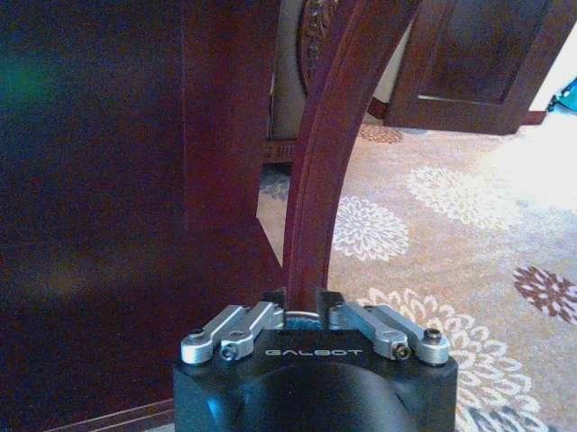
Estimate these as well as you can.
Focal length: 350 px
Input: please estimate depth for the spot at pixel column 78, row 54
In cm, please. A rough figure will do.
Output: Maybe 58 cm.
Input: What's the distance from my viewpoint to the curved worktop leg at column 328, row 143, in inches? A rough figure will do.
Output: Its depth is about 17 in.
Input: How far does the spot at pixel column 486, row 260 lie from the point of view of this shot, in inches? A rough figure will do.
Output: The spot at pixel column 486, row 260 sits about 41 in away.
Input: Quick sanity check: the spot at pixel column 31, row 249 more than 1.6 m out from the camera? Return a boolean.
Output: False
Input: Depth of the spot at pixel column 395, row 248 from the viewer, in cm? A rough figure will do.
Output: Depth: 104 cm.
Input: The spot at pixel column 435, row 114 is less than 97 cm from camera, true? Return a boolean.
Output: False
